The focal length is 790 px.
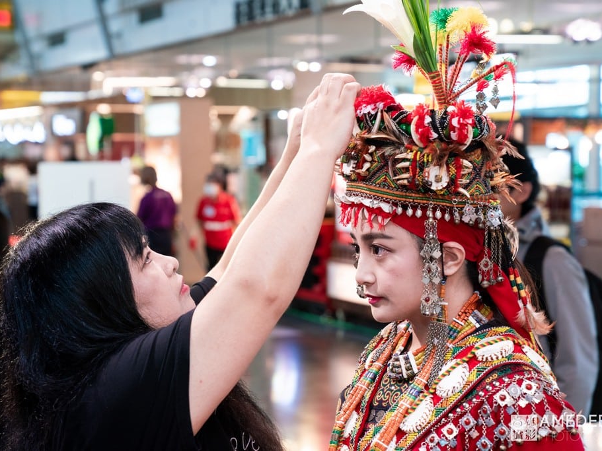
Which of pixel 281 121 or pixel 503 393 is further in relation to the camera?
pixel 281 121

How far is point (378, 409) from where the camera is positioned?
163 centimetres

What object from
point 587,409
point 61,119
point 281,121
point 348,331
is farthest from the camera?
point 61,119

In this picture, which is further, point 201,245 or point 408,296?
point 201,245

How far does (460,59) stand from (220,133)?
1568cm

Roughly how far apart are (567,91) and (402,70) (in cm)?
1210

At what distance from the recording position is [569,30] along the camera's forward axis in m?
6.74

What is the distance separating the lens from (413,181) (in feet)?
4.84

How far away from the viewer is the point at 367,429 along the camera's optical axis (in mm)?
1605

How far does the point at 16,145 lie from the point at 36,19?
95.6 inches

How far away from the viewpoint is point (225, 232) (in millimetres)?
9471

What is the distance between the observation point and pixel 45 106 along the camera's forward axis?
14928mm

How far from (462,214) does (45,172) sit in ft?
12.4

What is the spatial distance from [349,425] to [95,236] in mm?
676

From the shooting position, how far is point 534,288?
1807mm

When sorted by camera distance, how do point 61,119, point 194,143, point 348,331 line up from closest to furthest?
point 348,331, point 194,143, point 61,119

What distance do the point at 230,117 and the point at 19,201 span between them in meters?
4.98

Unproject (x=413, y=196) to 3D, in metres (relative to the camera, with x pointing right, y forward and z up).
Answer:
(0.22, 1.50, 0.06)

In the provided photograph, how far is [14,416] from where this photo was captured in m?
1.44

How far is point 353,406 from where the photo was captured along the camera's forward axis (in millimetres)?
1669

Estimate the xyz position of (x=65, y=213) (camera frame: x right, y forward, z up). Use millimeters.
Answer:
(-432, 1450, 22)

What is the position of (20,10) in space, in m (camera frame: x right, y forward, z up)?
(-5.03, 14.17, 3.86)

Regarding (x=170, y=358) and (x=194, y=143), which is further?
(x=194, y=143)
